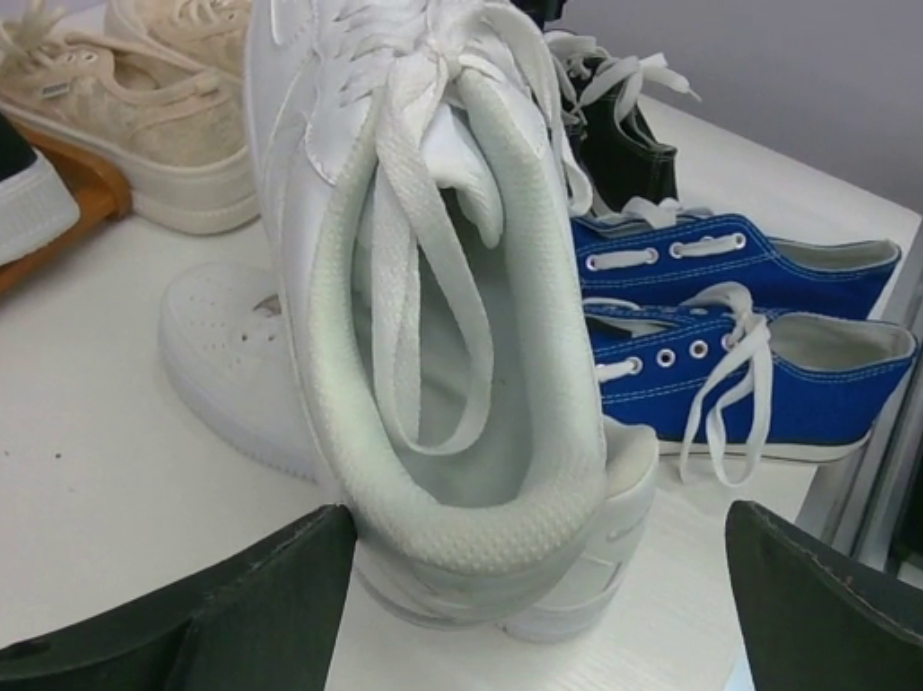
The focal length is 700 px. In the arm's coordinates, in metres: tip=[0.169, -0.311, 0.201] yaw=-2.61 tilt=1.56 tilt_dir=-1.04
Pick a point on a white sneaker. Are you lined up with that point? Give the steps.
White sneaker: pixel (225, 354)
Spot straight below the gripper: (536, 522)
Error right in the picture: about -0.133 m
Error up in the picture: about 0.155 m
Picture right, in the arm's axes = (cos(yaw), sin(yaw)) = (cos(-2.61), sin(-2.61)) = (-0.862, -0.507)
Picture up, in the arm's axes = (-sin(yaw), cos(yaw)) = (0.507, -0.862)
Move = error right * picture right + error up * picture up = -0.133 * (-0.862, -0.507) + 0.155 * (0.507, -0.862) = (0.193, -0.066) m
Target = tip + move = (0.169, -0.311) + (0.193, -0.066) = (0.362, -0.377) m
Distance to move = sqrt(0.193^2 + (-0.066)^2) = 0.204 m
Lined up (within 0.02 m)? 0.204 >= 0.02, so no
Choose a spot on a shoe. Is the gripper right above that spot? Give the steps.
Shoe: pixel (412, 157)
Spot straight below the gripper: (536, 522)
Error right in the picture: about -0.032 m
Error up in the picture: about 0.058 m
Picture right, in the arm's axes = (cos(yaw), sin(yaw)) = (cos(-2.61), sin(-2.61)) = (-0.862, -0.507)
Picture up, in the arm's axes = (-sin(yaw), cos(yaw)) = (0.507, -0.862)
Move = error right * picture right + error up * picture up = -0.032 * (-0.862, -0.507) + 0.058 * (0.507, -0.862) = (0.057, -0.034) m
Target = tip + move = (0.169, -0.311) + (0.057, -0.034) = (0.226, -0.345) m
Distance to move = sqrt(0.057^2 + (-0.034)^2) = 0.066 m
Lined up (within 0.02 m)? 0.066 >= 0.02, so no
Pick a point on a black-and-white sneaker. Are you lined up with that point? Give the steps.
Black-and-white sneaker: pixel (9, 201)
Spot straight below the gripper: (536, 522)
Error right in the picture: about -0.261 m
Error up in the picture: about 0.235 m
Picture right, in the arm's axes = (cos(yaw), sin(yaw)) = (cos(-2.61), sin(-2.61)) = (-0.862, -0.507)
Picture up, in the arm's axes = (-sin(yaw), cos(yaw)) = (0.507, -0.862)
Move = error right * picture right + error up * picture up = -0.261 * (-0.862, -0.507) + 0.235 * (0.507, -0.862) = (0.344, -0.070) m
Target = tip + move = (0.169, -0.311) + (0.344, -0.070) = (0.513, -0.381) m
Distance to move = sqrt(0.344^2 + (-0.070)^2) = 0.351 m
Lined up (within 0.02 m)? 0.351 >= 0.02, so no
